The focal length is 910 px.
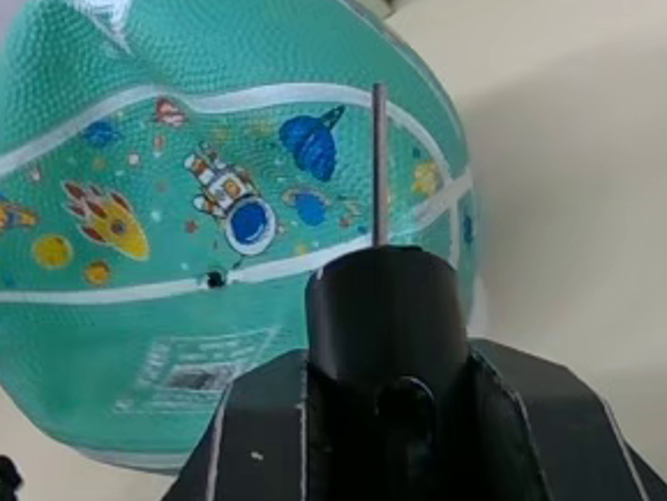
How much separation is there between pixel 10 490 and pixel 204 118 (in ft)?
0.40

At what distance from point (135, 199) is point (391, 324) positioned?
224 millimetres

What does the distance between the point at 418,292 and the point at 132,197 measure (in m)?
0.22

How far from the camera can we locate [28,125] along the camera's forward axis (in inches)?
11.24

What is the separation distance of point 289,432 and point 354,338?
0.049 ft

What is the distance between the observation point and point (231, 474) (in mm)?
72

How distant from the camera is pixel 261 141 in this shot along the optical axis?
25.2 cm

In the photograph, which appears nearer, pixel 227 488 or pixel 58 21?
pixel 227 488

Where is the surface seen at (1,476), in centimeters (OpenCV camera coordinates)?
(-9.5, 6.4, 24.9)

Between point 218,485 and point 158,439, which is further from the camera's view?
point 158,439

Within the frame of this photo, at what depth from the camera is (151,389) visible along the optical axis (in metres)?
0.27

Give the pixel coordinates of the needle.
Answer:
[381,162]

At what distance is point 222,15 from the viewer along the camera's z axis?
0.825 ft

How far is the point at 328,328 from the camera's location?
93mm

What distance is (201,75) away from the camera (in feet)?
0.84

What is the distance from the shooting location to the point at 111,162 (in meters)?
0.29

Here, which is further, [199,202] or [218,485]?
[199,202]

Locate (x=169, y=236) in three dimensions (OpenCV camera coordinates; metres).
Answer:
(-0.054, -0.004, 0.296)
